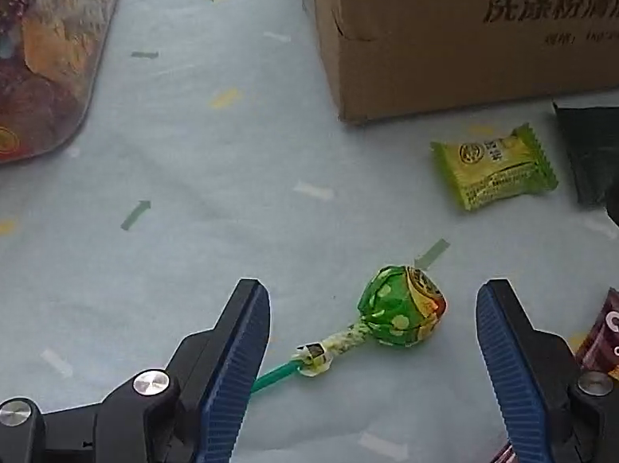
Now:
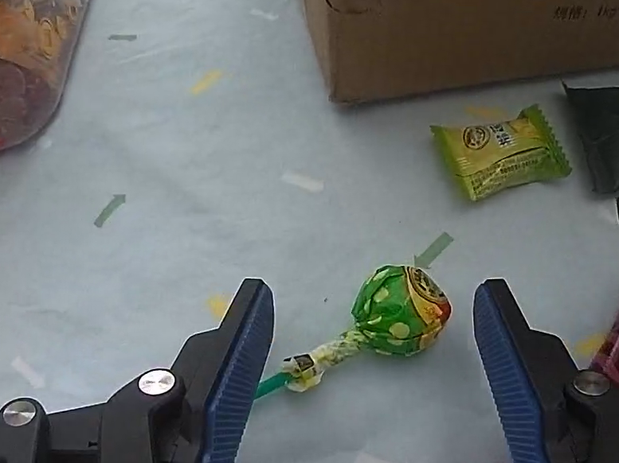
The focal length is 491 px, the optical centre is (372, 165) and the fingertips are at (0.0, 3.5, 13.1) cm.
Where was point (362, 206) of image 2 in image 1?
[367, 214]
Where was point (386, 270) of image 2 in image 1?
[388, 270]
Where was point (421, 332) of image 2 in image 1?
[419, 325]
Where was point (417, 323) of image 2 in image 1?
[416, 316]
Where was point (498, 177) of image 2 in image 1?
[490, 189]
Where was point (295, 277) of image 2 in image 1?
[304, 276]
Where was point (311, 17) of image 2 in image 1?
[323, 42]
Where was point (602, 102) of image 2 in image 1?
[590, 121]
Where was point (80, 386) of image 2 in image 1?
[107, 375]
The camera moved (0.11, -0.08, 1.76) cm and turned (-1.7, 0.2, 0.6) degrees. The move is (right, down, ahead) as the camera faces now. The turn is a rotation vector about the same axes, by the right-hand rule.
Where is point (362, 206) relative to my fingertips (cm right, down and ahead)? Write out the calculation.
In image 1: (367, 214)
Lens distortion: small
With the camera's turn undone = (367, 214) rotated by (1.7, -0.2, -0.6) degrees = (366, 199)
Shift in y = 199 − 206 = -7 px, too small to triangulate
Depth ≈ 16.0 cm
Right of the camera = (x − centre x) × depth / focal length = (362 − 372) × 16.0 / 491 = -0.3 cm
Down from the camera = (y − centre y) × depth / focal length = (206 − 165) × 16.0 / 491 = 1.3 cm
Offset = (right, down, depth) − fingertips = (-0.3, 1.3, 16.0) − (0.0, 3.5, 13.1) = (-0.3, -2.2, 2.9) cm
Between the fingers? no
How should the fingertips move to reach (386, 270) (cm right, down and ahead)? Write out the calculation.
In image 1: (388, 270)
Lens distortion: small
With the camera's turn undone = (388, 270) rotated by (1.7, -0.2, -0.6) degrees = (387, 255)
Shift in y = 255 − 270 = -15 px
Pixels from centre = 255 − 165 = 90 px
Depth = (focal length × move down − pixels from centre × move ahead) / shift = (491 × (-0.08) − 90 × 1.76) / (-15) = (-39.28 − 158.4) / (-15) = -197.68 / (-15) = 13.2 cm
Right of the camera = (x − centre x) × depth / focal length = (386 − 372) × 13.2 / 491 = 0.4 cm
Down from the camera = (y − centre y) × depth / focal length = (270 − 165) × 13.2 / 491 = 2.8 cm
Offset = (right, down, depth) − fingertips = (0.4, 2.8, 13.2) − (0.0, 3.5, 13.1) = (0.4, -0.7, 0.1) cm
Between the fingers? yes
